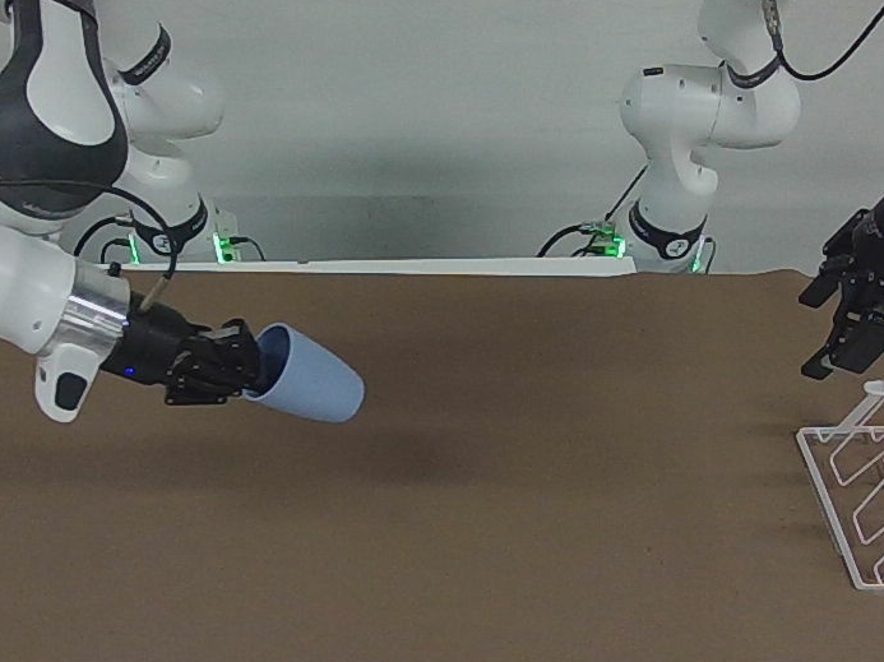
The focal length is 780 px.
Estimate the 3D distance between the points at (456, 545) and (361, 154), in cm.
112.7
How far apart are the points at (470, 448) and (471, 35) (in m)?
0.964
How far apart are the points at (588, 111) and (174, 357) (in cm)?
135.0
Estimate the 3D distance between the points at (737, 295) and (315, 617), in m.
0.811
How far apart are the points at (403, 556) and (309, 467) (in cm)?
17.8
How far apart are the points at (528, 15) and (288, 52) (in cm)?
48.4
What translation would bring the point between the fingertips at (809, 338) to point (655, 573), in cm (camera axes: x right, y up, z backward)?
-8.0, -26.1, -21.0
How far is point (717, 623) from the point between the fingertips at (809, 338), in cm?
35.9
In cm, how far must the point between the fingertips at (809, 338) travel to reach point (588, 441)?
36.6
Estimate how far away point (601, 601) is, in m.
0.928
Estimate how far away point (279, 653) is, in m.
0.886
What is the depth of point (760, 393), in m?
1.110
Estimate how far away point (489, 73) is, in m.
1.637
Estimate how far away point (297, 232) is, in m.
1.962
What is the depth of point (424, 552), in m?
0.964
